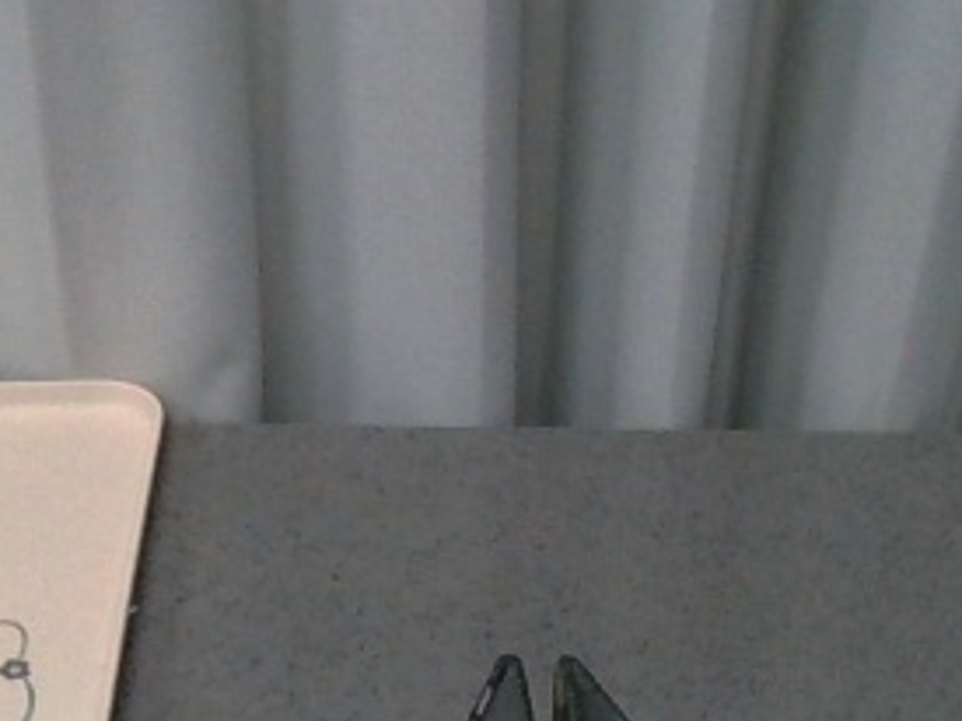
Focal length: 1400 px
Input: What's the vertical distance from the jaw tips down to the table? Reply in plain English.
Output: I'd estimate 28.5 centimetres.
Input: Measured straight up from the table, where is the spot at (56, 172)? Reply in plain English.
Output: Its height is 13.1 centimetres.
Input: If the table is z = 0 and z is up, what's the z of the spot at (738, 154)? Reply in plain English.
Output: It's 13.4 centimetres up.
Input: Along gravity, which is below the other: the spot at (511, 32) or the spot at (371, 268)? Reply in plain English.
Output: The spot at (371, 268) is lower.
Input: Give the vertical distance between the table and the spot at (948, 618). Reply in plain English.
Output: Its height is 0.0 centimetres.
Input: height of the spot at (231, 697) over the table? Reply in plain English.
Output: It's 0.0 centimetres up.
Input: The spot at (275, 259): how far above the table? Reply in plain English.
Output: Its height is 8.0 centimetres.
